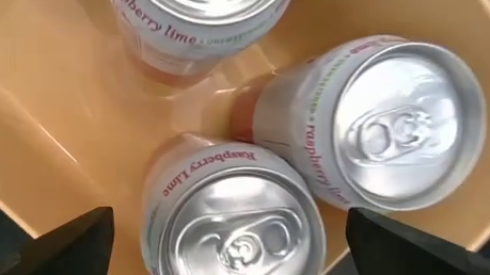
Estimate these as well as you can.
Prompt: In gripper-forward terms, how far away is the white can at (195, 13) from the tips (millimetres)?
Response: 9 mm

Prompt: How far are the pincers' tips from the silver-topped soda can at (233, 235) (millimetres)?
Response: 12 mm

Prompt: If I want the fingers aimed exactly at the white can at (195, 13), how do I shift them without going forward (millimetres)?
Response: left by 10 mm, then up by 61 mm

